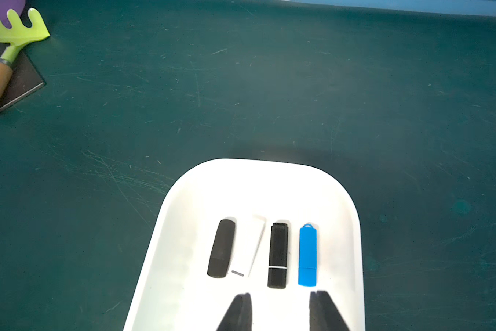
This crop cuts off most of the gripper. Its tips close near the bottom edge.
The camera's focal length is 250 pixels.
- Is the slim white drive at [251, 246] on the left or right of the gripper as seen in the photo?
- left
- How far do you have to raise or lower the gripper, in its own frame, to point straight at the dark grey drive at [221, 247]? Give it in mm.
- Go 87mm down.
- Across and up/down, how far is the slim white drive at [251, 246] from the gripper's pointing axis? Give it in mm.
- Move 25mm left and 90mm down.
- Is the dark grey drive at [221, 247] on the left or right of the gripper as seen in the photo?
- left
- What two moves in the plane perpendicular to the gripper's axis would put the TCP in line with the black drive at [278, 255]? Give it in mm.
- Move 2mm right and 92mm down.
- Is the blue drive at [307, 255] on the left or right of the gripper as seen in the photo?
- right
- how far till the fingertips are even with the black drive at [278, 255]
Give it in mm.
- Close to 125mm.
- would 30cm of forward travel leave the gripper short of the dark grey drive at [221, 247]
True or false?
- false
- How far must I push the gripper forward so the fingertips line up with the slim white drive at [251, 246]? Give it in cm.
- Around 13.5cm forward.
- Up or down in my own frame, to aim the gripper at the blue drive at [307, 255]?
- Go down.
